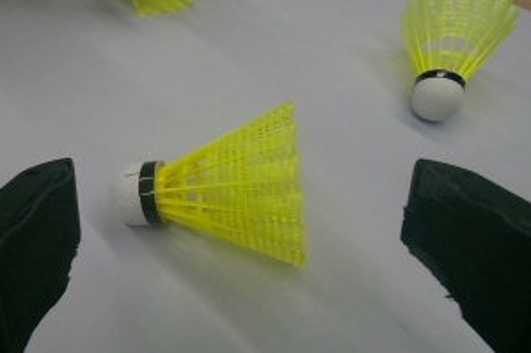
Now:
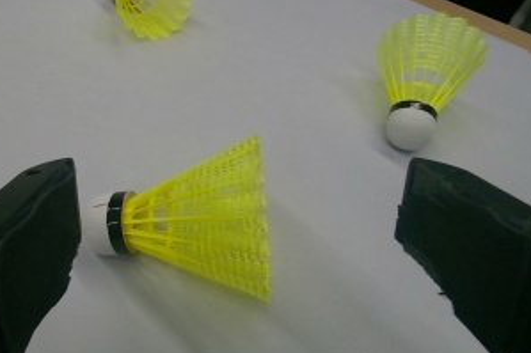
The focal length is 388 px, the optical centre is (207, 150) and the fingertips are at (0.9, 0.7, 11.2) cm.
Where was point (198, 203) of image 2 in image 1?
[233, 169]
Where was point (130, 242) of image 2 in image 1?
[162, 210]
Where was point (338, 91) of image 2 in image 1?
[360, 63]
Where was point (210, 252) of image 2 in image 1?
[245, 219]
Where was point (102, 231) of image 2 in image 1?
[134, 200]
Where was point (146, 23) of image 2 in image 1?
out of view
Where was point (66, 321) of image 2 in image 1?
[96, 290]
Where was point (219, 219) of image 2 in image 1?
[253, 185]
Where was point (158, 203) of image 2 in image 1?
[191, 171]
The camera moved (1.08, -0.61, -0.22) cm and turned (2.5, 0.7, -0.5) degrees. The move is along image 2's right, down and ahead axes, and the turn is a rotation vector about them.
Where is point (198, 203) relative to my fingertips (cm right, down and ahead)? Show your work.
Same point in image 1: (233, 169)
Lens distortion: small
Corrected for the turn = (233, 169) rotated by (-2.5, -0.7, 0.5) degrees = (228, 186)
Shift in x = 228 - 198 = 30 px
Pixels from centre = 228 - 207 = 21 px
Depth = (focal length * move right - pixels from centre * move ahead) / shift = (388 * 1.08 - 21 * (-0.22)) / 30 = (419.04 - (-4.62)) / 30 = 423.66 / 30 = 14.1 cm
Right of the camera = (x - centre x) * depth / focal length = (198 - 207) * 14.1 / 388 = -0.3 cm
Down from the camera = (y - centre y) * depth / focal length = (203 - 150) * 14.1 / 388 = 1.9 cm
Offset = (right, down, depth) - fingertips = (-0.3, 1.9, 14.1) - (0.9, 0.7, 11.2) = (-1.2, 1.2, 2.9) cm
Between the fingers? no
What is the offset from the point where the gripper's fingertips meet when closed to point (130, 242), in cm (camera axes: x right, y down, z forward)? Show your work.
Same point in image 1: (162, 210)
Lens distortion: small
Corrected for the turn = (162, 210) rotated by (-2.5, -0.7, 0.5) degrees = (156, 227)
Shift in x = 156 - 130 = 26 px
Pixels from centre = 156 - 207 = -51 px
Depth = (focal length * move right - pixels from centre * move ahead) / shift = (388 * 1.08 - (-51) * (-0.22)) / 26 = (419.04 - 11.22) / 26 = 407.82 / 26 = 15.7 cm
Right of the camera = (x - centre x) * depth / focal length = (130 - 207) * 15.7 / 388 = -3.1 cm
Down from the camera = (y - centre y) * depth / focal length = (242 - 150) * 15.7 / 388 = 3.7 cm
Offset = (right, down, depth) - fingertips = (-3.1, 3.7, 15.7) - (0.9, 0.7, 11.2) = (-4.0, 3.0, 4.5) cm
Between the fingers? no
